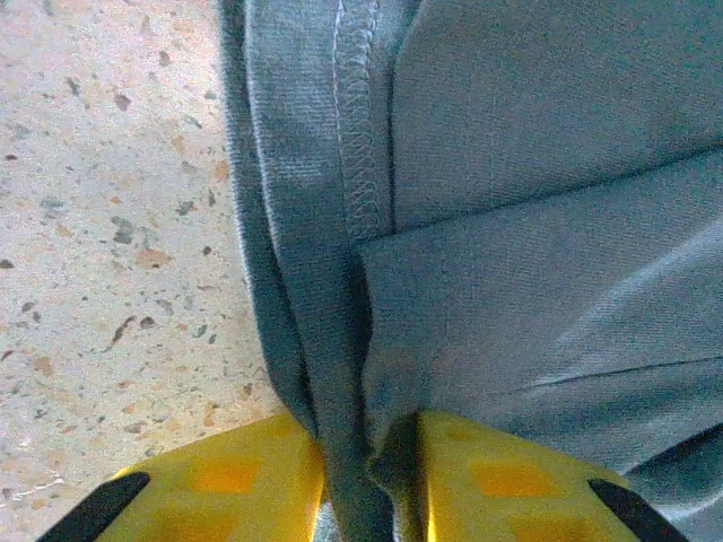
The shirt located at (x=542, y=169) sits 67 mm from the gripper's fingertips.
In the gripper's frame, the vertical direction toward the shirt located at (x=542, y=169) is up.
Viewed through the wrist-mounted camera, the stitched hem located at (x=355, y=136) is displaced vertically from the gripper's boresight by 59 mm up.
